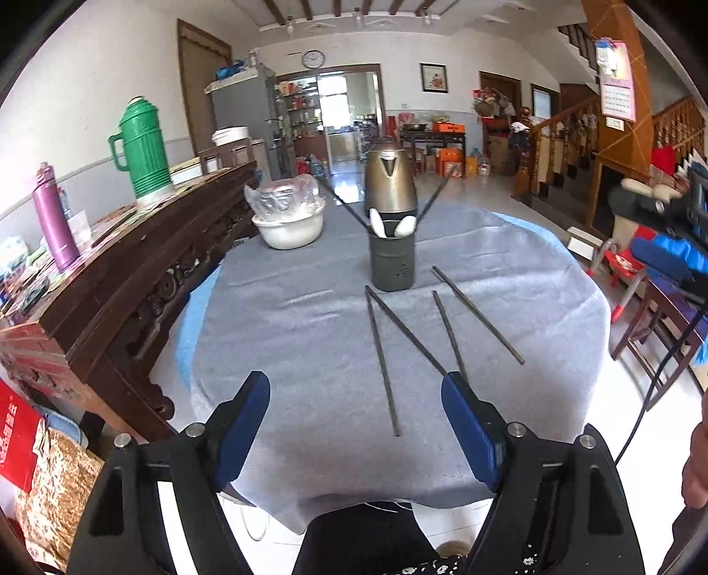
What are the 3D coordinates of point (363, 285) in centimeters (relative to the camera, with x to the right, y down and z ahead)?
(1.8, -3.3, 48.0)

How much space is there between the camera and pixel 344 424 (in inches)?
10.78

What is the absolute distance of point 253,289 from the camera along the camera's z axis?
50.4 centimetres

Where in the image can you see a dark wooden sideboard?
(132, 274)

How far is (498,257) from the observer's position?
1.687ft

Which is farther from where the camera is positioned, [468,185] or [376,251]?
[468,185]

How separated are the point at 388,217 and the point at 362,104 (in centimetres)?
454.9

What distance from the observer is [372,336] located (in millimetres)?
375

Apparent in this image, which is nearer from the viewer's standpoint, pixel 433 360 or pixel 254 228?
pixel 433 360

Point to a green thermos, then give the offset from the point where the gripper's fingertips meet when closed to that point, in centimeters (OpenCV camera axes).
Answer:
(144, 148), offset (-55.6, -44.9, 34.0)

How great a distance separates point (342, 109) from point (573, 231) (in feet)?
13.685

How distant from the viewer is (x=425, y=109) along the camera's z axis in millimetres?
3662

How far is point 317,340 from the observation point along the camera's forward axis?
0.381m

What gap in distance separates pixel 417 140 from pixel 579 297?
4200mm

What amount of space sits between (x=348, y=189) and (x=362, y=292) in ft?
10.777

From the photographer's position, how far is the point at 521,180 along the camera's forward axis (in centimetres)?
260.7

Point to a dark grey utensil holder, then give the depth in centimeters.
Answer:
[391,261], 42.1 centimeters

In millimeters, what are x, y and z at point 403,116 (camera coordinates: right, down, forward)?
(848, -3155, 3745)

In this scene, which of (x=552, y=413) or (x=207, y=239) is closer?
(x=552, y=413)

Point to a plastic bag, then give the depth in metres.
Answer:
(284,199), 0.559 metres

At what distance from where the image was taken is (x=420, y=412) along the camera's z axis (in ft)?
0.900

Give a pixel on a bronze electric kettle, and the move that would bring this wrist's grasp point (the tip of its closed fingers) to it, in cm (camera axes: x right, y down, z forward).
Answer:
(389, 181), offset (9.5, -35.3, 52.2)
